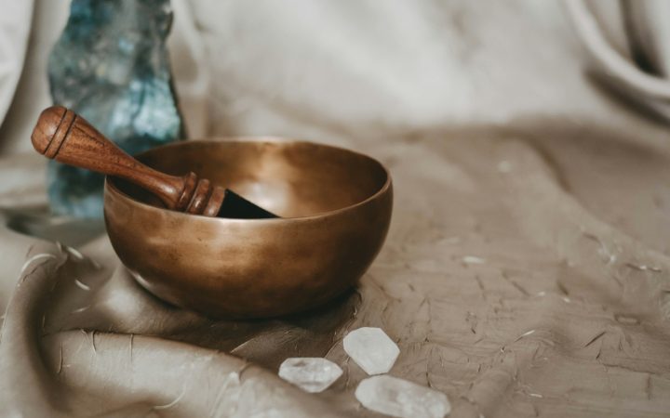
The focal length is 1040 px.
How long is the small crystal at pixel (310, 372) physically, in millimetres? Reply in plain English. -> About 29 millimeters, I think.
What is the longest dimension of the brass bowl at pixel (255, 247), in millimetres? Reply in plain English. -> That's around 132 millimeters.
